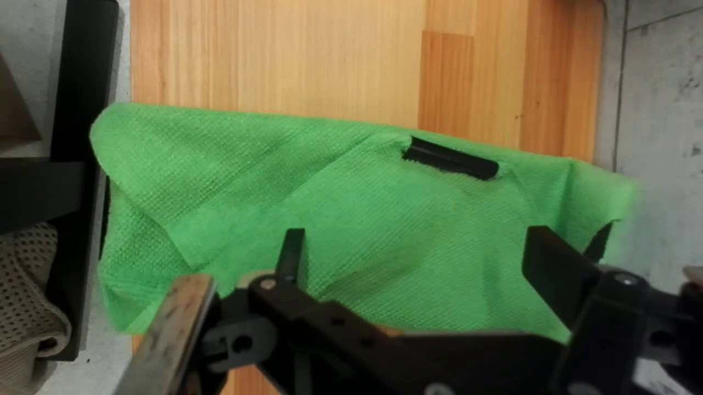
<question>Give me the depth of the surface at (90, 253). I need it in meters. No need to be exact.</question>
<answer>0.68 meters.</answer>
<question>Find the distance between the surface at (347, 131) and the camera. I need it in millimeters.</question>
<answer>197 millimeters.</answer>
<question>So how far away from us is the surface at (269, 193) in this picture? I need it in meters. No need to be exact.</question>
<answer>0.20 meters.</answer>
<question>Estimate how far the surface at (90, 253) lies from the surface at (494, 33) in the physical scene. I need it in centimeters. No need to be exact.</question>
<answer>71 centimeters.</answer>
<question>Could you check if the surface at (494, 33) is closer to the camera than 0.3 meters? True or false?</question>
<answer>True.</answer>
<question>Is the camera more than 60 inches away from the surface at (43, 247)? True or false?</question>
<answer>False.</answer>
